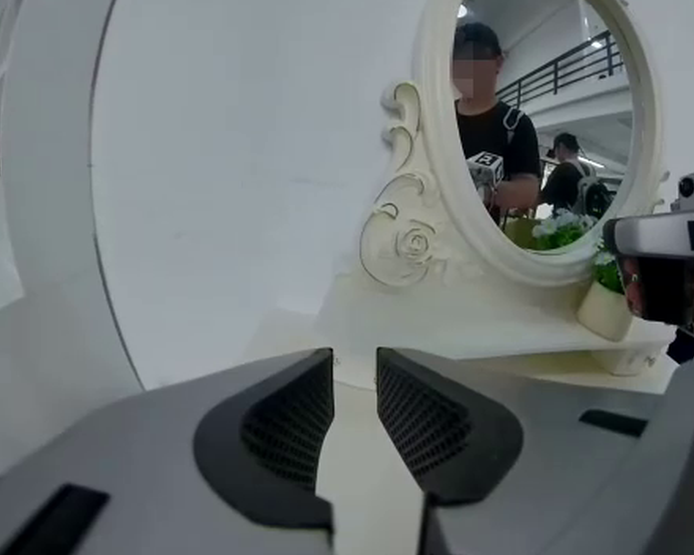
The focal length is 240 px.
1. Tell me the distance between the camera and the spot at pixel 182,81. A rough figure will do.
317 millimeters
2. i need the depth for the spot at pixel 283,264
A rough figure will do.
436 millimeters
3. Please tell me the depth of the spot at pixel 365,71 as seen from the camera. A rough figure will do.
276 millimeters
